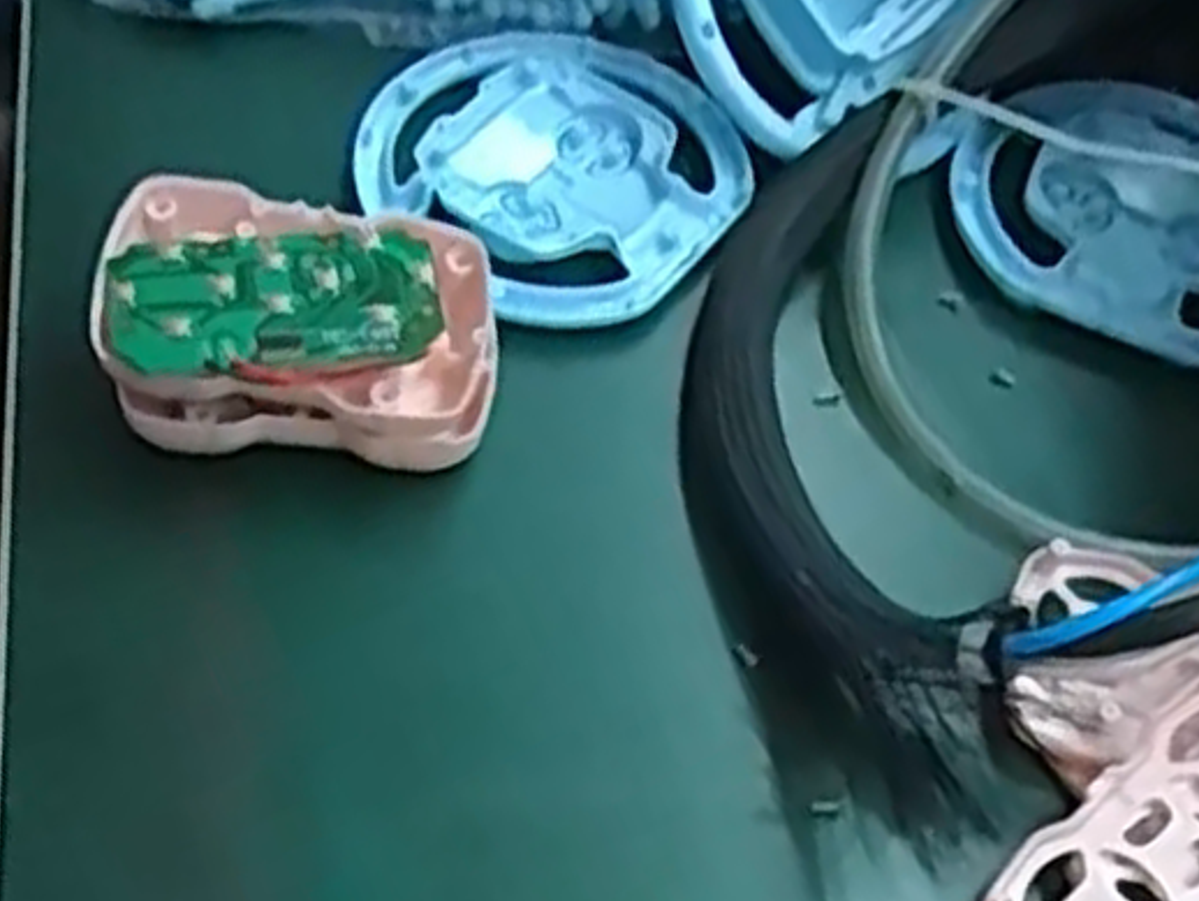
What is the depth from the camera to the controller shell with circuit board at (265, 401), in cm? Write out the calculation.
Edges: (91, 324), (497, 324)
Physical size parallel to the image plane ≈ 9.8 cm
Size in the image = 497 − 91 = 406 px
Focal length ≈ 1570 px
Depth = focal length × physical size ÷ size in the image = 1570 × 9.8 ÷ 406 = 37.9 cm
